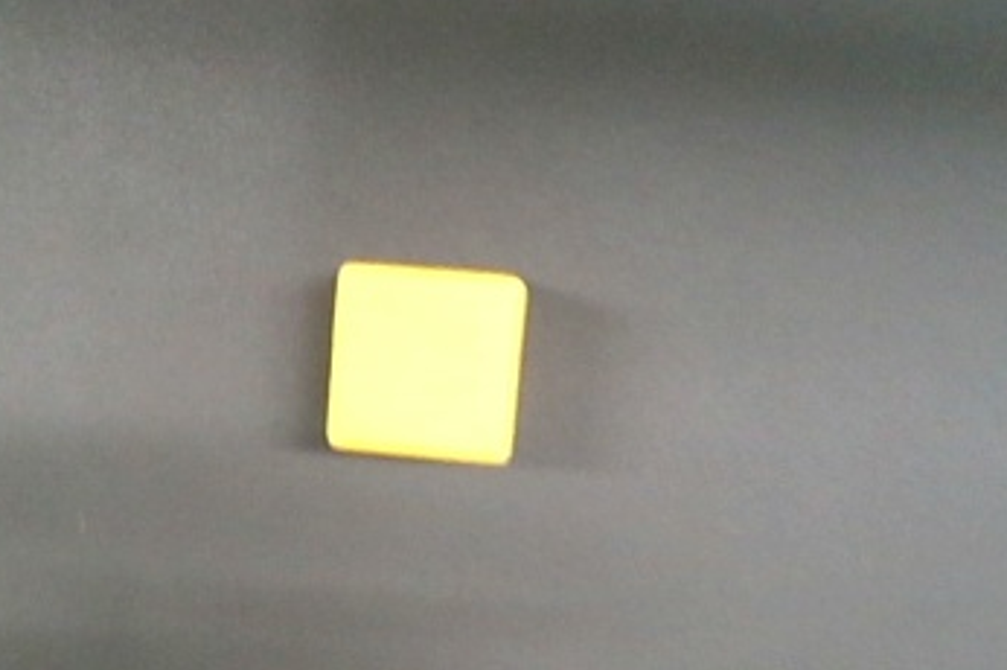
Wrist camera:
What's the minimum gripper opening that fits around the yellow block?
5.0 centimeters
